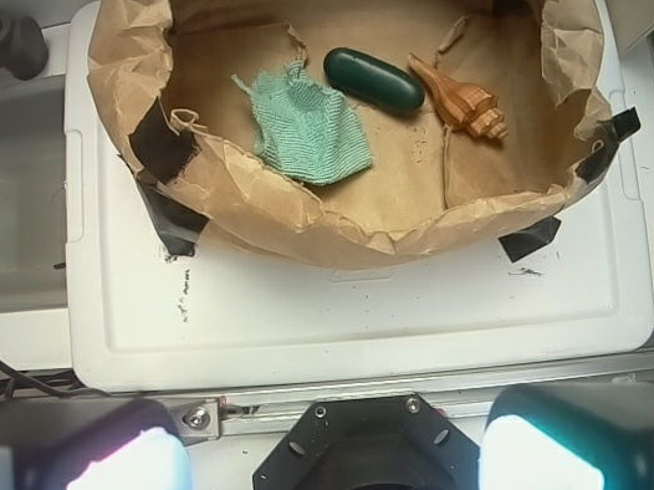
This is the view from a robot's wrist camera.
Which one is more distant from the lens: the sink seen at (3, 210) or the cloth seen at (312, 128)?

sink

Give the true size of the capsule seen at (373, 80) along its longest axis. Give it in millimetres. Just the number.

73

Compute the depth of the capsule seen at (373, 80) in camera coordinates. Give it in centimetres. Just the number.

27.3

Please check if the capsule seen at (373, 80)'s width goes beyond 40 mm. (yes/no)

No

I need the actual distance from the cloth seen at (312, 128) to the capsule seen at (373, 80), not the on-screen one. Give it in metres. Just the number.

0.055

